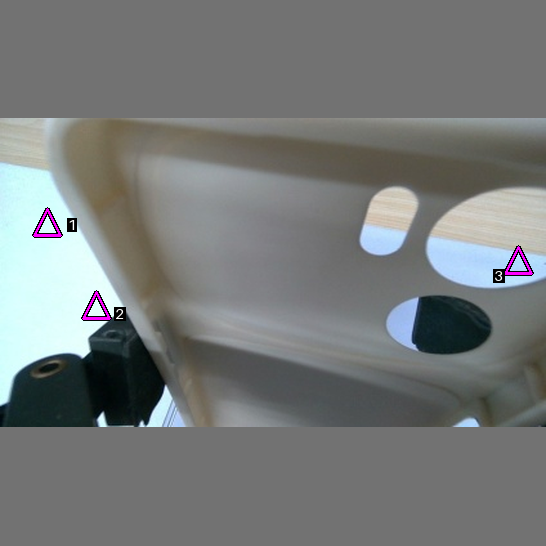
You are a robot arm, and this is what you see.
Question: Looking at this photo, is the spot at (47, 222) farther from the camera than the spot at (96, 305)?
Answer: yes

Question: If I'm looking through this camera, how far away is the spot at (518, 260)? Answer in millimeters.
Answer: It's roughly 211 millimeters from the lens.

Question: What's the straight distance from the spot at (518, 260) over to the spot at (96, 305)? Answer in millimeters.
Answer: It's about 332 millimeters.

